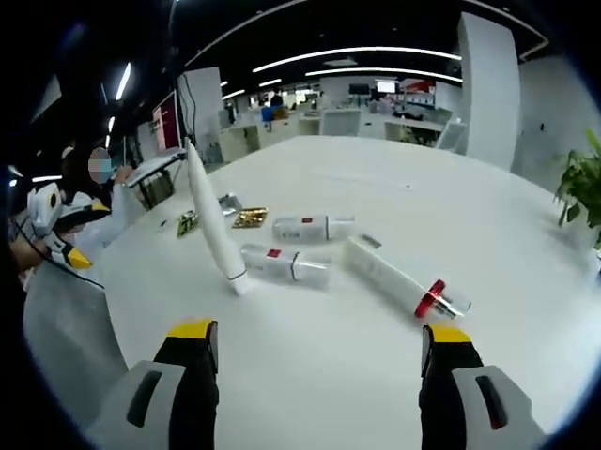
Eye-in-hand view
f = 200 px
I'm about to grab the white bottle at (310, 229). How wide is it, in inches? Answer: 1.5 inches.
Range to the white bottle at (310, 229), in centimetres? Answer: 28.9 centimetres.
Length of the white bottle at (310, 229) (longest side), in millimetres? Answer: 118 millimetres.
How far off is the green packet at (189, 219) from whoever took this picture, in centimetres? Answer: 40.4 centimetres.
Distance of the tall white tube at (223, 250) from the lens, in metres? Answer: 0.190 metres.
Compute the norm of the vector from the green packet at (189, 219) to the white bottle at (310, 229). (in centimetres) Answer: 31.1 centimetres.
